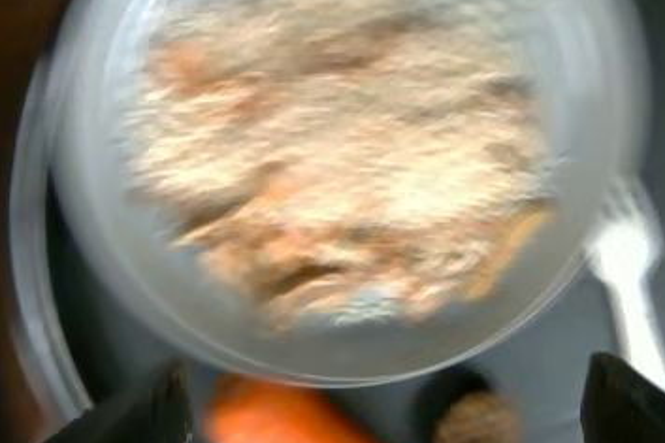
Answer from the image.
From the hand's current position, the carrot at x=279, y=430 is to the left.
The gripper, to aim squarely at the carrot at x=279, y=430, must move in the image down.
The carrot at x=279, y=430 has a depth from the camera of 22.0 centimetres.
